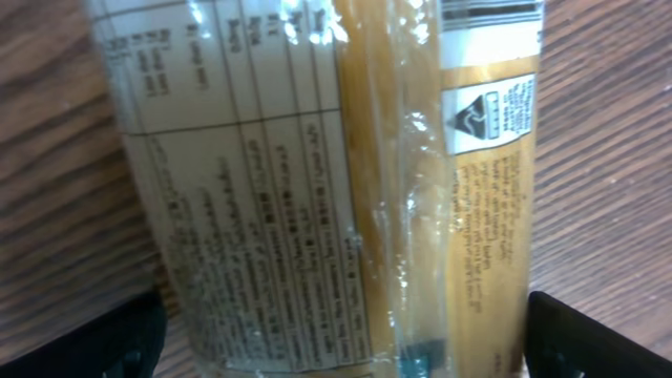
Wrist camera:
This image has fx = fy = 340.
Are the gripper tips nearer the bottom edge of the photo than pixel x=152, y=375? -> No.
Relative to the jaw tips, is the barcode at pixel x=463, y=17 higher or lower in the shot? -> The barcode at pixel x=463, y=17 is higher in the shot.
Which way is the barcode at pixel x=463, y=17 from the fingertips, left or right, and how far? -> I need to move sideways to line up with the barcode at pixel x=463, y=17, and the move is 0.022 m right.
